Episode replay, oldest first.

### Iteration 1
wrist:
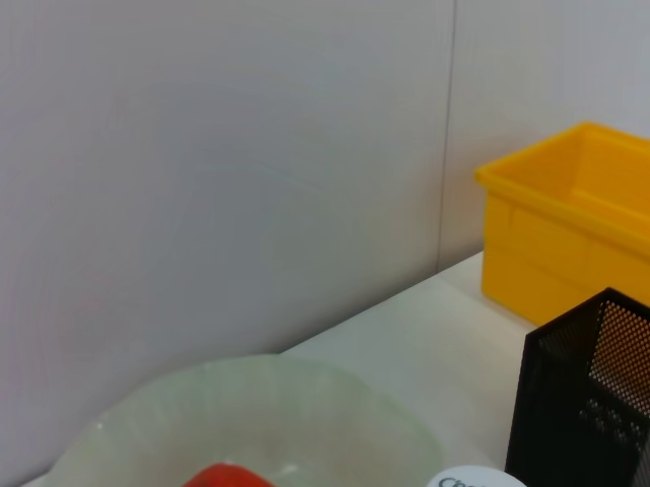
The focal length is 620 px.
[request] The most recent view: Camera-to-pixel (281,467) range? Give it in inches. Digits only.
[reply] 15.2
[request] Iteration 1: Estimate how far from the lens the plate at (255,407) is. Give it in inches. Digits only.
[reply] 15.2

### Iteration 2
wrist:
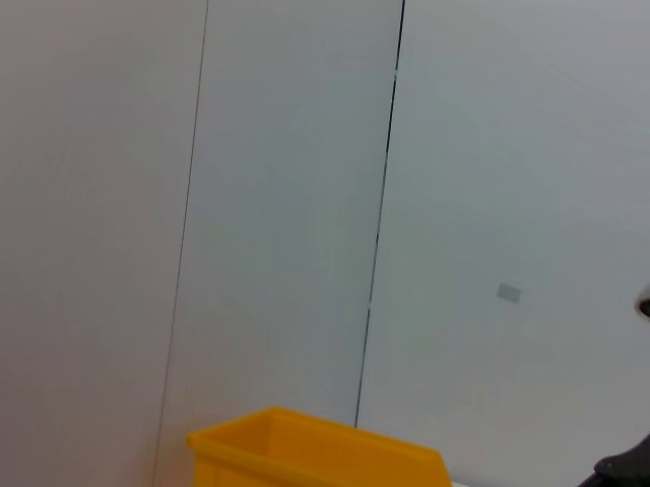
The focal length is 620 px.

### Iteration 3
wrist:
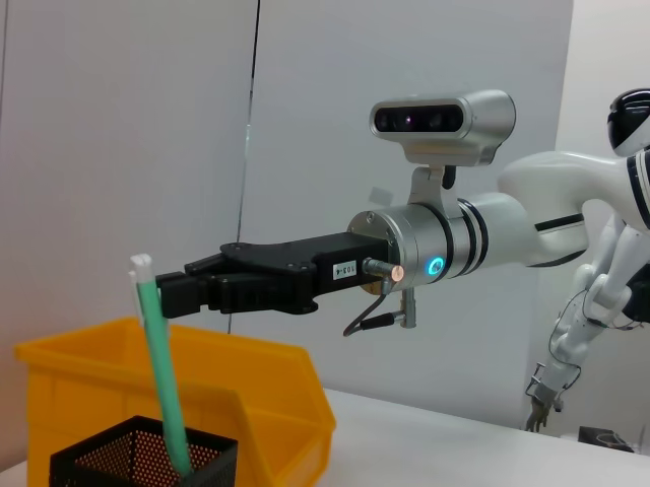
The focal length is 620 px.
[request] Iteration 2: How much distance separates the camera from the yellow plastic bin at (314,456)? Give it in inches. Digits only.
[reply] 24.2

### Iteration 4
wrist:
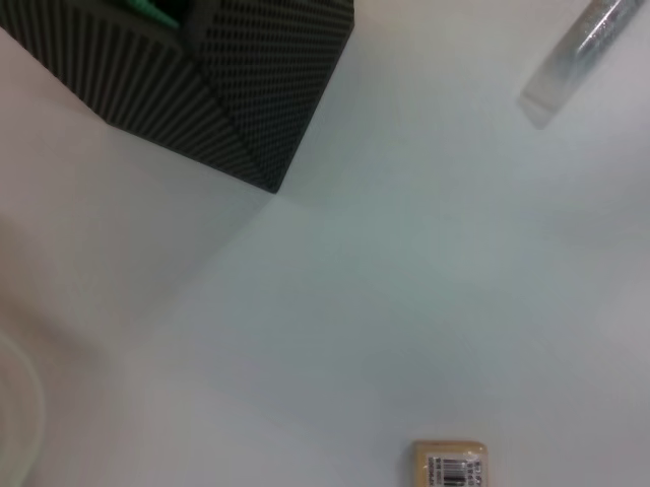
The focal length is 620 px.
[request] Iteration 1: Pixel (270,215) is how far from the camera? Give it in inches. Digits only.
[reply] 17.0
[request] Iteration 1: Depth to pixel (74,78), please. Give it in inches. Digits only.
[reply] 12.5
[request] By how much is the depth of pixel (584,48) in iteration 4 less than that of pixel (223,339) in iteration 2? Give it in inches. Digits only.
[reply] 16.9
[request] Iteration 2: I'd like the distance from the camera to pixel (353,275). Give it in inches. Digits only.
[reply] 34.4
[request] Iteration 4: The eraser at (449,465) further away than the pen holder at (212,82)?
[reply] yep
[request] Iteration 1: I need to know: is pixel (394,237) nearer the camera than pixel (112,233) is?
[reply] nope
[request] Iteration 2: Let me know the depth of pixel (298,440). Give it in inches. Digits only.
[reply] 24.6
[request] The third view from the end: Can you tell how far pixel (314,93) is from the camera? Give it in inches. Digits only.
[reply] 29.3
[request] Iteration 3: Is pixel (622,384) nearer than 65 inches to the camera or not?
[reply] nope
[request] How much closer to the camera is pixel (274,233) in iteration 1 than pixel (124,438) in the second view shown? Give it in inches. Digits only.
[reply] 4.1
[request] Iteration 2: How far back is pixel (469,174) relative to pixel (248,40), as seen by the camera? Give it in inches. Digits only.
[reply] 8.7
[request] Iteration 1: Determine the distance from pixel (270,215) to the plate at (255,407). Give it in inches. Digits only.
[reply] 5.1
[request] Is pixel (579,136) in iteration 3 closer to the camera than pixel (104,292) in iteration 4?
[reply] nope
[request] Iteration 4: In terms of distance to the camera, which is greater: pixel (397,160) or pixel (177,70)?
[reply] pixel (397,160)
